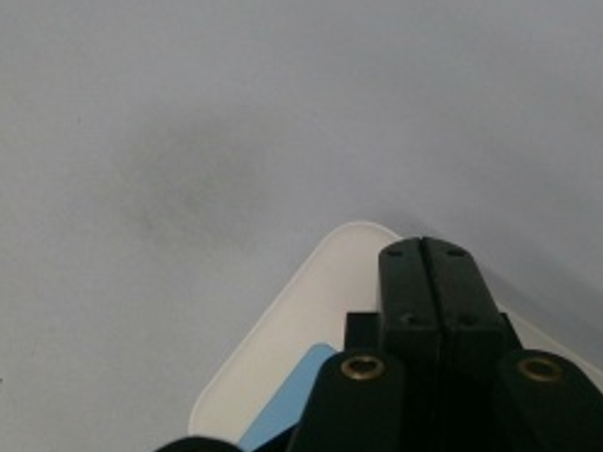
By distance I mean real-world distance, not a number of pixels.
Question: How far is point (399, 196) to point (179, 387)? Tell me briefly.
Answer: Looks like 8.6 centimeters.

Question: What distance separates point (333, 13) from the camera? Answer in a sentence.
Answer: The depth is 19.1 centimeters.

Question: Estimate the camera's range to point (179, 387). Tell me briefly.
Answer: Estimated at 15.8 centimeters.

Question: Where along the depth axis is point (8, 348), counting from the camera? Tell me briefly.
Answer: 17.8 centimeters from the camera.

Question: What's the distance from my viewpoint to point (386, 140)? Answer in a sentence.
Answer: The depth is 16.8 centimeters.

